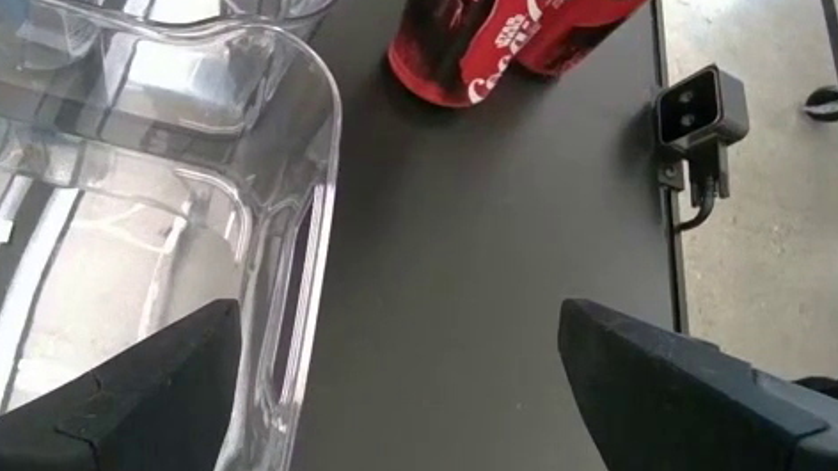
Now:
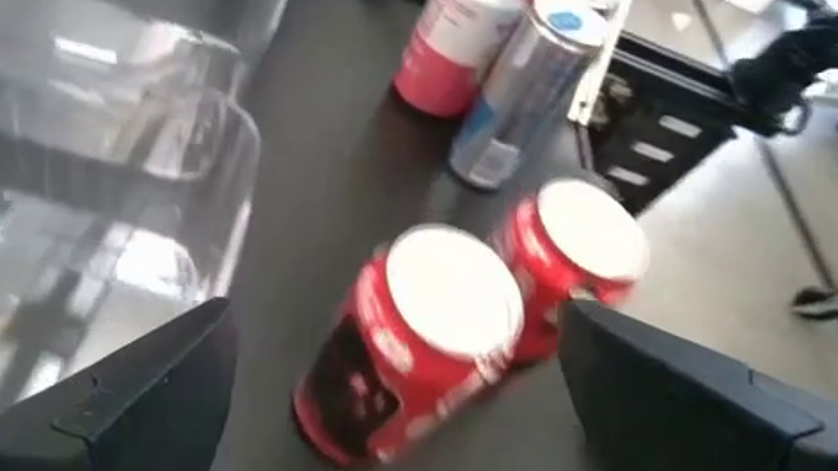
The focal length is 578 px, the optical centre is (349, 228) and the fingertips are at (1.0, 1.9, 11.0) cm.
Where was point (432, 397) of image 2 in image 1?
out of view
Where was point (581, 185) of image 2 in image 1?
out of view
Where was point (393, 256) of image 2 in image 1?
out of view
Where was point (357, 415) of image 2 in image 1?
[454, 22]
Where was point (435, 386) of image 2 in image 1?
out of view
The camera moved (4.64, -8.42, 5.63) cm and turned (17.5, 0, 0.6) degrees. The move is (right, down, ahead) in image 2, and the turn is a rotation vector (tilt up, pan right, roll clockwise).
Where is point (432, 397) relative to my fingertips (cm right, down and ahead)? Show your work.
Same point in image 1: out of view, so can't triangulate
Depth ≈ 20.4 cm
Right of the camera = (x - centre x) · depth / focal length = (432 - 349) · 20.4 / 578 = 2.9 cm
Down from the camera = (y - centre y) · depth / focal length = (397 - 228) · 20.4 / 578 = 6.0 cm
Offset = (right, down, depth) - fingertips = (2.9, 6.0, 20.4) - (1.0, 1.9, 11.0) = (1.9, 4.1, 9.4) cm
Would the fingertips close on that exact spot? no
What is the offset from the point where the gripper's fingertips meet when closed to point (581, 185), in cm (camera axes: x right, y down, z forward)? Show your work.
Same point in image 1: out of view, so can't triangulate
Depth ≈ 26.2 cm
Right of the camera = (x - centre x) · depth / focal length = (581 - 349) · 26.2 / 578 = 10.5 cm
Down from the camera = (y - centre y) · depth / focal length = (185 - 228) · 26.2 / 578 = -1.9 cm
Offset = (right, down, depth) - fingertips = (10.5, -1.9, 26.2) - (1.0, 1.9, 11.0) = (9.5, -3.8, 15.2) cm
Would the fingertips close on that exact spot? no
